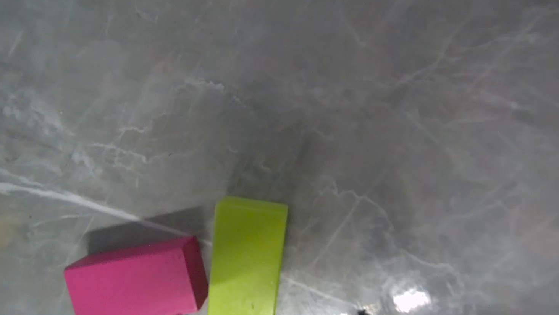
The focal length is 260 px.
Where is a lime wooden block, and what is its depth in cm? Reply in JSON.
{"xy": [249, 232], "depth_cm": 10.8}
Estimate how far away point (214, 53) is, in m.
0.11
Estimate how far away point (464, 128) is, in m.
0.11
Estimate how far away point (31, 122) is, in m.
0.13
